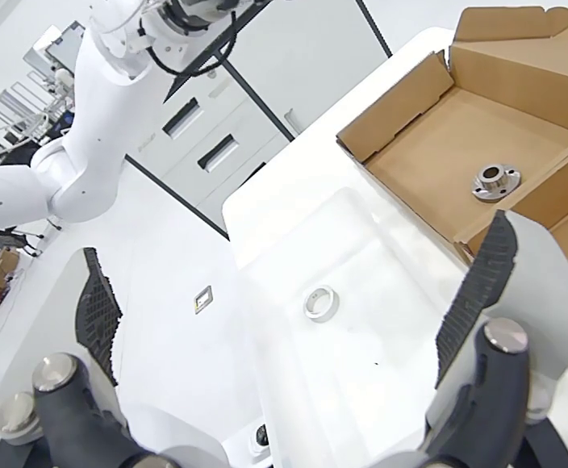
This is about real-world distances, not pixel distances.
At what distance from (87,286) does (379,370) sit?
0.38 metres

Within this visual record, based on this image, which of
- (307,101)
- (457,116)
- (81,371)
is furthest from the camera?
(307,101)

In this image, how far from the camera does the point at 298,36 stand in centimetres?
97.0

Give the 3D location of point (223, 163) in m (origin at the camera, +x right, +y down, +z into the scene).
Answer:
(-0.185, -0.194, 1.094)

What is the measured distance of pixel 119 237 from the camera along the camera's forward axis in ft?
11.00

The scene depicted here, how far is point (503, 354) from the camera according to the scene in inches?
2.76

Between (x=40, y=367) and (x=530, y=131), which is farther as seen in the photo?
(x=530, y=131)

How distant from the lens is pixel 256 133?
3.523 ft

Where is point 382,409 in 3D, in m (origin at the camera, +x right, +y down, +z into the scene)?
(0.095, 0.182, 0.394)

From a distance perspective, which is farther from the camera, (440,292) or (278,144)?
(278,144)

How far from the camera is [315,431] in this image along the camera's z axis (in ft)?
1.40

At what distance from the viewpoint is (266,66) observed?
38.86 inches

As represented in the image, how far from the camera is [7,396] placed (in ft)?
0.26

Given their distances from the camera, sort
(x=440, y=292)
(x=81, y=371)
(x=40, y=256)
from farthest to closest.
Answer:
(x=40, y=256) → (x=440, y=292) → (x=81, y=371)

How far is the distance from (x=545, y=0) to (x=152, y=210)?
2918mm

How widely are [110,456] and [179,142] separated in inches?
40.90

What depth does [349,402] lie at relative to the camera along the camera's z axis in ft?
1.38

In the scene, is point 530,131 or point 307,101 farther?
point 307,101

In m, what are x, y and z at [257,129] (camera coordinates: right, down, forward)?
(-0.088, -0.284, 1.068)

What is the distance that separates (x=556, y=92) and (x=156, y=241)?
269.5 centimetres

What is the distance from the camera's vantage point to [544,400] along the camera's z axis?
7.3cm

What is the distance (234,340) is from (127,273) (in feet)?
4.99

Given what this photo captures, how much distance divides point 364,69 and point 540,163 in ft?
2.40
